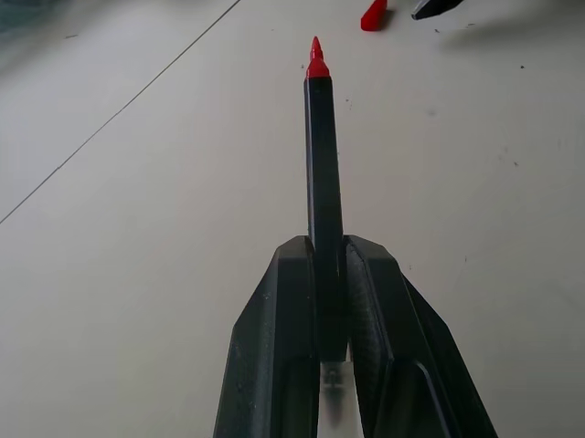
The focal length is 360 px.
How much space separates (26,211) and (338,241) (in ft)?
0.642

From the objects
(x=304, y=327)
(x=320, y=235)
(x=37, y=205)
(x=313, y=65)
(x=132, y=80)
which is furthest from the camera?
(x=132, y=80)

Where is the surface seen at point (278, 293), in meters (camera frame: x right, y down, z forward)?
(-0.003, 0.014, 0.068)

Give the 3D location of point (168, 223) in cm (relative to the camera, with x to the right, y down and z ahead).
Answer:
(-6.2, 0.1, 17.9)

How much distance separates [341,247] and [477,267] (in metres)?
0.082

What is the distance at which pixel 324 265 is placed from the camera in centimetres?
9.0

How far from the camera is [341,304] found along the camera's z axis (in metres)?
0.086

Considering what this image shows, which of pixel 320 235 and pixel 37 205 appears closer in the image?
pixel 320 235

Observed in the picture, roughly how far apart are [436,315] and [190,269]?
121mm

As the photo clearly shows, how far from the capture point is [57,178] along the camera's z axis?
213mm

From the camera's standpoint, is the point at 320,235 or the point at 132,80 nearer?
the point at 320,235

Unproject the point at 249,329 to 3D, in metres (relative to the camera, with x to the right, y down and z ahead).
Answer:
(-0.008, 0.020, 0.065)

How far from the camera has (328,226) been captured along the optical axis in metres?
0.095

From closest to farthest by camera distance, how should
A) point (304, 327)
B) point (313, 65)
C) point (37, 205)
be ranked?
point (304, 327) < point (313, 65) < point (37, 205)

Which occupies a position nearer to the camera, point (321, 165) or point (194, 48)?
point (321, 165)

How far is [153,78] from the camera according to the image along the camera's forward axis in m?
0.250

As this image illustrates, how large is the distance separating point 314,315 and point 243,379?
0.053ft

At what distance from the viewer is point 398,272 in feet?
0.239

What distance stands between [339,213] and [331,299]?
2.4 cm

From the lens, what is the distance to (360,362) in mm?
71

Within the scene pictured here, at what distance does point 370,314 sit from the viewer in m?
0.068

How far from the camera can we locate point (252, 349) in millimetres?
61
